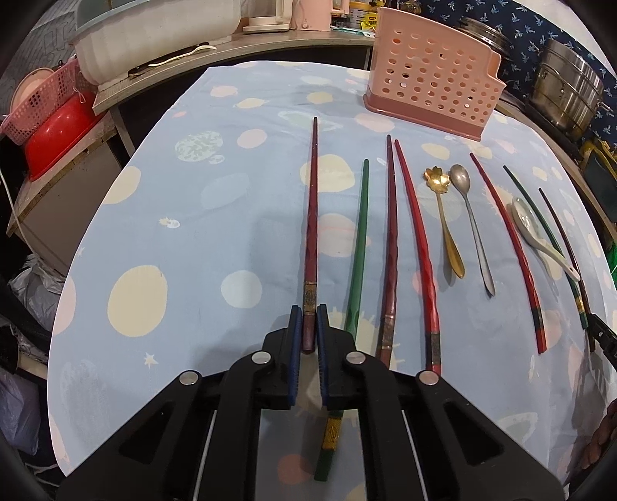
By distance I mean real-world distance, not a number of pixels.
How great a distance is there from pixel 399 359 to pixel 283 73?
0.415m

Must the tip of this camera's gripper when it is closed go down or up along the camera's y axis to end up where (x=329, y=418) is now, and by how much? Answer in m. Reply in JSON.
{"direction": "down", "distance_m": 0.050}

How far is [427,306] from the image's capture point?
13.2cm

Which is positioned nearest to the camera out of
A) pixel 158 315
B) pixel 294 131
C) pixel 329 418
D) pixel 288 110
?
pixel 329 418

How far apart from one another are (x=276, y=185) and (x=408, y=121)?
20.9 centimetres

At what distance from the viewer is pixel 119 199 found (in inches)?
6.41

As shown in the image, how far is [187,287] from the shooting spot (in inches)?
5.28

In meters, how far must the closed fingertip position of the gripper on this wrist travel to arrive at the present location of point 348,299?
0.025

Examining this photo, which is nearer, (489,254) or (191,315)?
(191,315)

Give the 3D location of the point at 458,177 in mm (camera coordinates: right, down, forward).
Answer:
(149, -73, 194)

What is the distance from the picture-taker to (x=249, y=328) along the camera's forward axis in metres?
0.124

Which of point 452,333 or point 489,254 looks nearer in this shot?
point 452,333

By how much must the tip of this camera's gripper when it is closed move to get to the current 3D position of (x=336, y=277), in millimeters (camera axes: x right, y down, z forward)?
(17, -18, 13)

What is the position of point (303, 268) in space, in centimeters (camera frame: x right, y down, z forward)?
(-0.3, 1.1, 14.6)

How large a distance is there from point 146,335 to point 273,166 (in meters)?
0.163

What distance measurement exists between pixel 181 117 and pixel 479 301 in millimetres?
368

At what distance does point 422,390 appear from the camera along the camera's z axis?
2.12 inches

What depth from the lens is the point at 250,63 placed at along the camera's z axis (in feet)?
1.078

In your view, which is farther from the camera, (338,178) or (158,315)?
(338,178)

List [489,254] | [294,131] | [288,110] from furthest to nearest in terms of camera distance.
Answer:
[288,110], [294,131], [489,254]

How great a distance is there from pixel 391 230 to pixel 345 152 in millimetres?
94

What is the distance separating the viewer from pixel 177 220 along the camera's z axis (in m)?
0.160

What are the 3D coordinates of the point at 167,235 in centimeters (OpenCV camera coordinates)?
(-10.4, -1.1, 15.2)

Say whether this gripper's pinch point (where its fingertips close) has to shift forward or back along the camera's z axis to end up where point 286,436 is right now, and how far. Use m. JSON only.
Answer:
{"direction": "back", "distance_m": 0.038}

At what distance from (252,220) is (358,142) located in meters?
0.139

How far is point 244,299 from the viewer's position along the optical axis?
0.133 meters

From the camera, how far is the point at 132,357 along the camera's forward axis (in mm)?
105
